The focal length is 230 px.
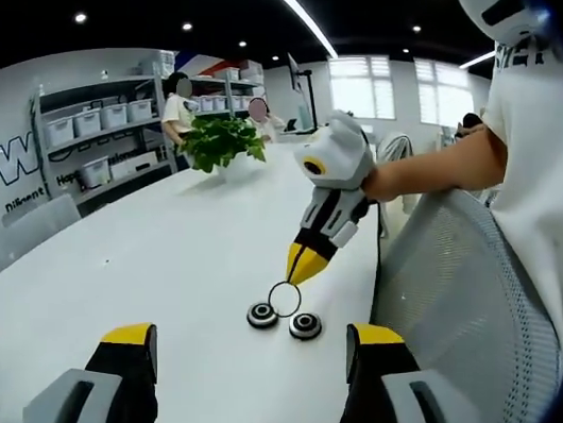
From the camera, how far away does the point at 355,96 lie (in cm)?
488.9

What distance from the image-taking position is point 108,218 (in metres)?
0.72

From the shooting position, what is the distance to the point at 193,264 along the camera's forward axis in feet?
1.40

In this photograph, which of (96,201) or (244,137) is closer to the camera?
(244,137)

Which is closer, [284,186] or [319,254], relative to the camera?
[319,254]

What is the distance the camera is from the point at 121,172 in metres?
1.98

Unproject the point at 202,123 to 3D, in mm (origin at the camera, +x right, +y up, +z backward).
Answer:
(-333, 384, -878)

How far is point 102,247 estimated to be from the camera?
1.672 ft

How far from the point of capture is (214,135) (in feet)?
2.84

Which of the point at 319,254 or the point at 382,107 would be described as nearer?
the point at 319,254

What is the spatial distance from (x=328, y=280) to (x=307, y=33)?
5022 millimetres

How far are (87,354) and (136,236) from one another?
1.362ft

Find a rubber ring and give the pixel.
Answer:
[271, 301]

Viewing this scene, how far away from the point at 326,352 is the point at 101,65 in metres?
3.41

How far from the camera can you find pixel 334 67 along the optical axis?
4776 mm

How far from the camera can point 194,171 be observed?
1297 mm

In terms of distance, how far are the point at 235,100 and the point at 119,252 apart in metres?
3.58

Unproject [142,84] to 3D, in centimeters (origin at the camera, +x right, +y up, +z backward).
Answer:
(-160.6, 157.1, -200.6)
